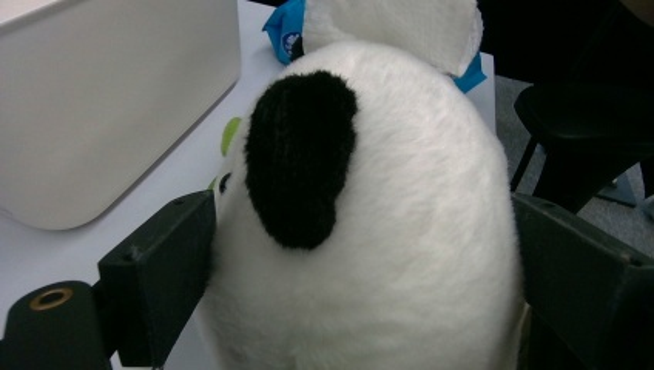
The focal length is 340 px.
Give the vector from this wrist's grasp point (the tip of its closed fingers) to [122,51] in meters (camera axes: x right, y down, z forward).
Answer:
(-0.137, -0.090, 0.094)

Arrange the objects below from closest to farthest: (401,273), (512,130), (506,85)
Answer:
(401,273), (512,130), (506,85)

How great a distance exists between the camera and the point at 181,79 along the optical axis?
10.61 inches

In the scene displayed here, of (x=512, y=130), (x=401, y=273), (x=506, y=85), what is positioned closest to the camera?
(x=401, y=273)

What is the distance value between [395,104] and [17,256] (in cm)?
28.2

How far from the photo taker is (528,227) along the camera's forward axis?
8.3 centimetres

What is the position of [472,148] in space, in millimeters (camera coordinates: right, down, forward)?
(36, -9, 82)

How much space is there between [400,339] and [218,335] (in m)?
0.048

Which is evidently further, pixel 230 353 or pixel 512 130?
pixel 512 130

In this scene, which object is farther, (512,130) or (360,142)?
(512,130)

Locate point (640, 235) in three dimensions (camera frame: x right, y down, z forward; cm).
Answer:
(112.6, 18.1, 118.3)

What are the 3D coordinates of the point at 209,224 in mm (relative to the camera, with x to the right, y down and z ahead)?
(-31, 11, 90)

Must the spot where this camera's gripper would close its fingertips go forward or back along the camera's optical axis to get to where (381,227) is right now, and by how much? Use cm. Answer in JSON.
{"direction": "back", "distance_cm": 3.7}

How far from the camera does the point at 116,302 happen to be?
63 millimetres

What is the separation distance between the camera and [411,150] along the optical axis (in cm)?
7.8

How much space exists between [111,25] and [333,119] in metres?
0.190

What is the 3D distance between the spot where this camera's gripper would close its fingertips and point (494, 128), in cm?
30.8

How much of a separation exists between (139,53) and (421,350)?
0.787ft

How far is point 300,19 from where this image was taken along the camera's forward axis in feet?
1.164

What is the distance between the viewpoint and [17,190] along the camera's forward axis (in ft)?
0.626

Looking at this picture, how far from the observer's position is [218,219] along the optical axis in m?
0.094

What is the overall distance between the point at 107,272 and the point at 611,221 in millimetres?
1586

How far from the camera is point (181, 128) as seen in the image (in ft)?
0.969

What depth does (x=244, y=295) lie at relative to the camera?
8.3 centimetres

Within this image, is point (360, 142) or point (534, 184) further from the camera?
point (534, 184)

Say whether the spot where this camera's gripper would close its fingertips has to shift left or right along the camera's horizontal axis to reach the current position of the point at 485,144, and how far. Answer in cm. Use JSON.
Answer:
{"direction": "right", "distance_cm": 3.0}

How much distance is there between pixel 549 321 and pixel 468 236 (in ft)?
0.085
